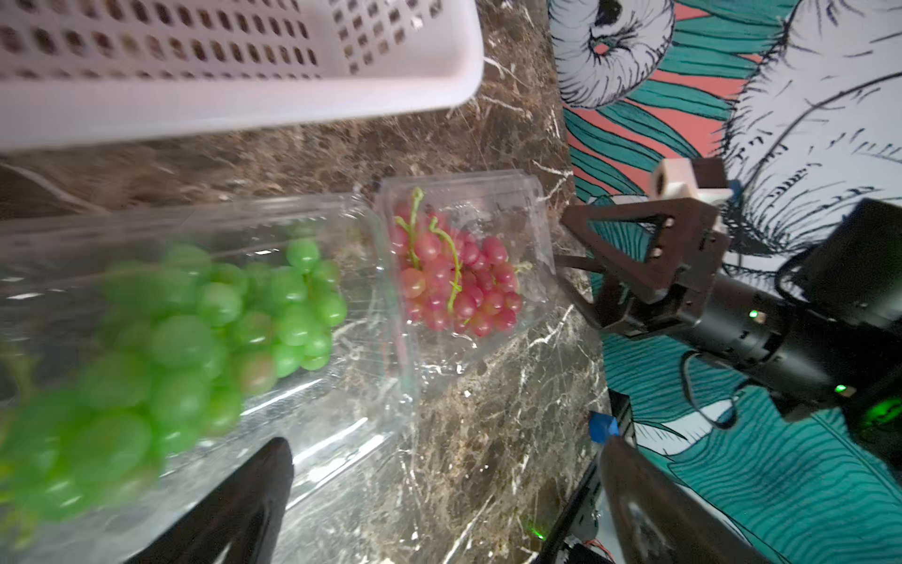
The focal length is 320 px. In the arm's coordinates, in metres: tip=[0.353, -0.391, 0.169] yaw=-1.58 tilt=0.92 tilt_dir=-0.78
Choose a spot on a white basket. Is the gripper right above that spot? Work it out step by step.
White basket: pixel (114, 69)
Going straight down, the gripper lands at: (287, 383)
Error right in the image ≈ -0.092 m
Error up in the image ≈ 0.150 m
Image right, in the arm's axes = (cos(yaw), sin(yaw)) = (cos(-1.58), sin(-1.58)) = (-0.009, -1.000)
Image up, in the arm's axes = (-sin(yaw), cos(yaw)) = (1.000, -0.009)
Move = error right × image right + error up × image up = -0.092 × (-0.009, -1.000) + 0.150 × (1.000, -0.009) = (0.151, 0.091) m
Goal = tip + move = (0.353, -0.391) + (0.151, 0.091) = (0.504, -0.300) m
Distance to move = √(0.151² + 0.091²) = 0.176 m
Lined up (within 0.02 m)? 0.176 ≥ 0.02, so no
